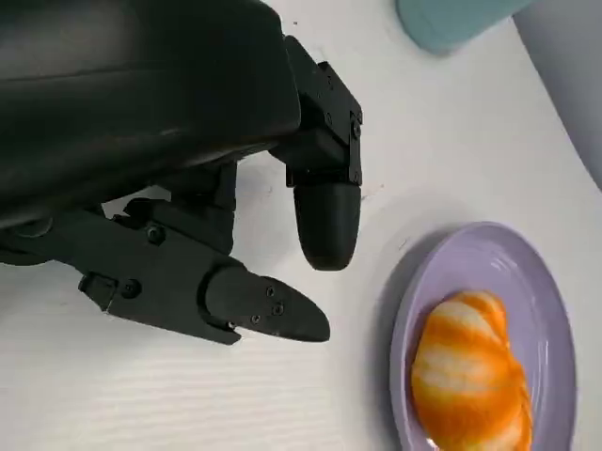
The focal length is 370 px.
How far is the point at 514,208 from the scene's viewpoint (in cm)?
32.2

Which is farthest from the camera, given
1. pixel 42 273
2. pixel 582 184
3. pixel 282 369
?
pixel 582 184

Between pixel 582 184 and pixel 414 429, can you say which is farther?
pixel 582 184

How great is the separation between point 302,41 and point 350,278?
0.485 feet

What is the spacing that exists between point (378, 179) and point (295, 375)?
13.1cm

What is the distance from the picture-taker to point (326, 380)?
20.3cm

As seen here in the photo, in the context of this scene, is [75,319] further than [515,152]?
No

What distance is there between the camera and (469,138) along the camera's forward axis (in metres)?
0.300

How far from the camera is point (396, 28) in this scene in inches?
10.70

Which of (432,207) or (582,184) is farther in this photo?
(582,184)

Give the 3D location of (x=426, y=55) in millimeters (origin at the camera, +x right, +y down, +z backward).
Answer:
(93, -133, -285)

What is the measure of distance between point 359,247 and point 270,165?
0.243 feet

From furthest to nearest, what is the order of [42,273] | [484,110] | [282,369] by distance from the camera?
[484,110]
[282,369]
[42,273]

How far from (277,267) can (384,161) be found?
107 millimetres

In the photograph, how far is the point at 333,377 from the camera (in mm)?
205

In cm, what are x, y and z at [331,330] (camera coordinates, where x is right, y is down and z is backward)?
(1.4, 5.8, -20.9)

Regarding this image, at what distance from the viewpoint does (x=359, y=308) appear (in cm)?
22.1

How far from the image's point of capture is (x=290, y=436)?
18.7 cm

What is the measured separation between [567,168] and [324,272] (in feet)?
1.075

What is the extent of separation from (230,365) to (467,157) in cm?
23.7

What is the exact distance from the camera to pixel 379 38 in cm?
26.1

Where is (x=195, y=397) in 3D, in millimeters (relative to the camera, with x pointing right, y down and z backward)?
(-50, 77, -166)

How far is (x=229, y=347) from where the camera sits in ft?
0.578
